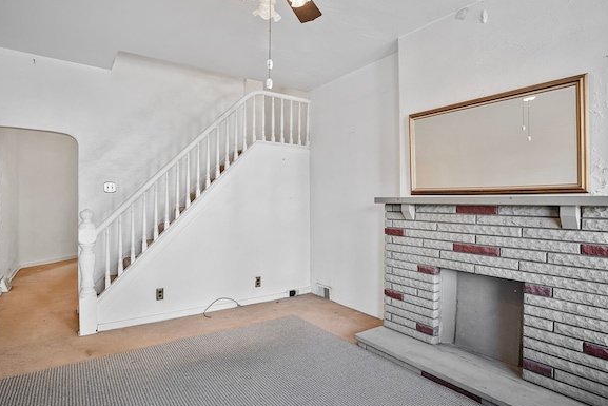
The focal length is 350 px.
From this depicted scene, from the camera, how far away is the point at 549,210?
2.14 m

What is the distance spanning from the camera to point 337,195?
4.30 metres

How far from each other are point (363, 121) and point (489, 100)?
158 cm

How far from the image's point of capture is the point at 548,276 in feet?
7.00

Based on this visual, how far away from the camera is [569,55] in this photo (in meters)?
2.10

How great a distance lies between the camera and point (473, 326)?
107 inches

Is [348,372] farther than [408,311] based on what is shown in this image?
No

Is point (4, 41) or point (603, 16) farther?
point (4, 41)

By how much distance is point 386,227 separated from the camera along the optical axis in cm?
329

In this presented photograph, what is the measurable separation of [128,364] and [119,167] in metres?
2.39

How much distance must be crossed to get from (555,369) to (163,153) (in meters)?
4.42

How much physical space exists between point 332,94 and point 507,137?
2419mm

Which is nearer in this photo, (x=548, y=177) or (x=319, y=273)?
(x=548, y=177)

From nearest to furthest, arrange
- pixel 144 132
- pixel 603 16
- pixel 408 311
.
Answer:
pixel 603 16
pixel 408 311
pixel 144 132

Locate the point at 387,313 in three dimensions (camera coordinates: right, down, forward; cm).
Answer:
(77, 102, 322)

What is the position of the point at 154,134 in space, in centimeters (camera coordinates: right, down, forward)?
(-186, -85, 445)

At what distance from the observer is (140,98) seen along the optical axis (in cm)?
433

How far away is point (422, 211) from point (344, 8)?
1.72 metres

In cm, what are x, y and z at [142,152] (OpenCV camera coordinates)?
(-197, -62, 438)

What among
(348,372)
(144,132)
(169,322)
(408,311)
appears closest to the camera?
(348,372)

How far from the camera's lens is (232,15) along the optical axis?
2829 millimetres

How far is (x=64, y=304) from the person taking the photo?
13.8 feet

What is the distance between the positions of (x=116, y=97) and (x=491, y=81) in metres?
3.90
